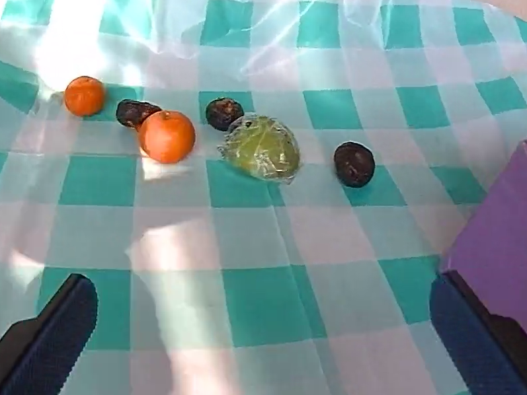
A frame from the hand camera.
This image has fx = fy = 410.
Someone faces the lens and wants the plastic-wrapped half fruit located at x=260, y=148. Starting from the small orange located at x=165, y=136, which way should they reach, their left or right?
Answer:
Left
Suppose the small orange located at x=165, y=136 is to be moved into the dark wrinkled fruit located at x=352, y=160's column of the photo. Is the needed shift toward the left?
Answer:
No
Would the dark wrinkled fruit located at x=352, y=160 be cut away before the middle if you cropped the photo bit by bit from its right side?
Answer:
Yes
